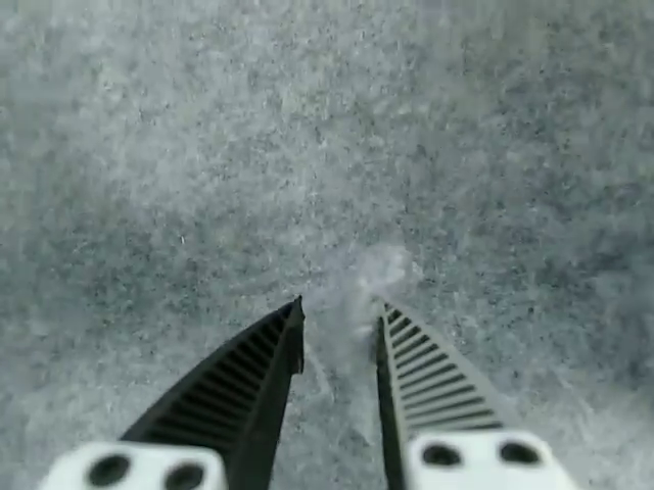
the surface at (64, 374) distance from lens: 17.9 centimetres.
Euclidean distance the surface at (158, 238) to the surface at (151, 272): 1.3 centimetres.
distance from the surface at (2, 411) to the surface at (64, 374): 3.0 centimetres.
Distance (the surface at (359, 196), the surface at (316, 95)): 4.3 centimetres.
